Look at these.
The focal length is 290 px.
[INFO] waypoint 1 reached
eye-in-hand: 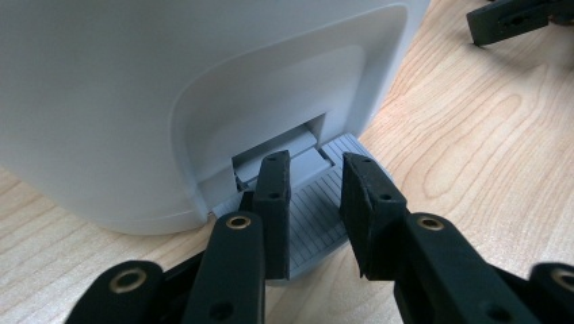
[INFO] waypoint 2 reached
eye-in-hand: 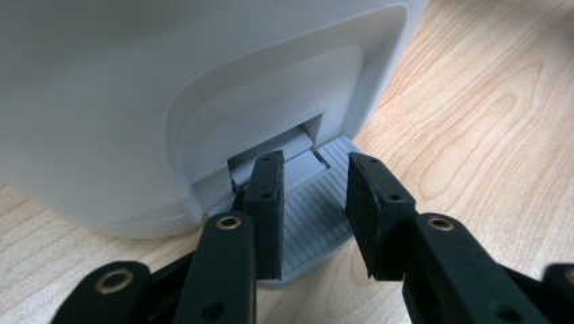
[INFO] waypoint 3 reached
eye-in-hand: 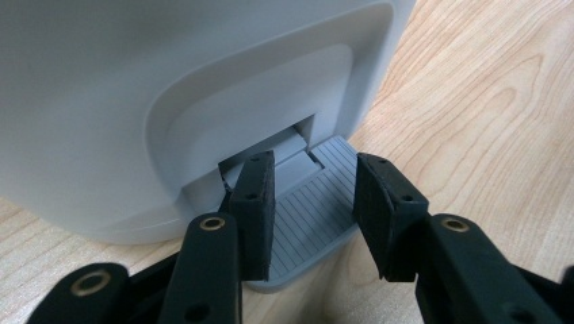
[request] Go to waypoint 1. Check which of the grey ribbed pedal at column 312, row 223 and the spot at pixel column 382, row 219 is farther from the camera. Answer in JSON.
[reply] {"result": "grey ribbed pedal at column 312, row 223"}
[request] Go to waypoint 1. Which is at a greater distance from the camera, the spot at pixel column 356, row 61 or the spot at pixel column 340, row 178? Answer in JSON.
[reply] {"result": "spot at pixel column 340, row 178"}
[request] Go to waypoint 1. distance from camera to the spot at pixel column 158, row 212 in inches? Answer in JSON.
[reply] {"result_in": 3.5}
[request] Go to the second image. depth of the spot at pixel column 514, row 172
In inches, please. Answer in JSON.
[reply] {"result_in": 5.6}
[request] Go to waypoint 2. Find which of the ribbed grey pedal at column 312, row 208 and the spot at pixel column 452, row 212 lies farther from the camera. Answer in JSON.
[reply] {"result": "spot at pixel column 452, row 212"}
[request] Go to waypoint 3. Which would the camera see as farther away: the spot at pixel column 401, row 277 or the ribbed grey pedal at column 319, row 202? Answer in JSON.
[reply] {"result": "ribbed grey pedal at column 319, row 202"}
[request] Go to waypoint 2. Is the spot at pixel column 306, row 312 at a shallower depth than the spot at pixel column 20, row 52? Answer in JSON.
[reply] {"result": false}
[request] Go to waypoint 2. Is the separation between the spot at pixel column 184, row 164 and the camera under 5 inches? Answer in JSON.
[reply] {"result": true}
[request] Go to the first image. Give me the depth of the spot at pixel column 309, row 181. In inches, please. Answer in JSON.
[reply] {"result_in": 4.3}
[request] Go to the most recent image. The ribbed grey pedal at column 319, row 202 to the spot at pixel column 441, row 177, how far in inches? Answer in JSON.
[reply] {"result_in": 2.8}
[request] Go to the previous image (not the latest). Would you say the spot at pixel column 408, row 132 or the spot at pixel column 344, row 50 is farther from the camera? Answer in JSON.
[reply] {"result": "spot at pixel column 408, row 132"}
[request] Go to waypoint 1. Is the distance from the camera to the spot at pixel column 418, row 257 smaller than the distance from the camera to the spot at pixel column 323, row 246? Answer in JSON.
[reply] {"result": true}
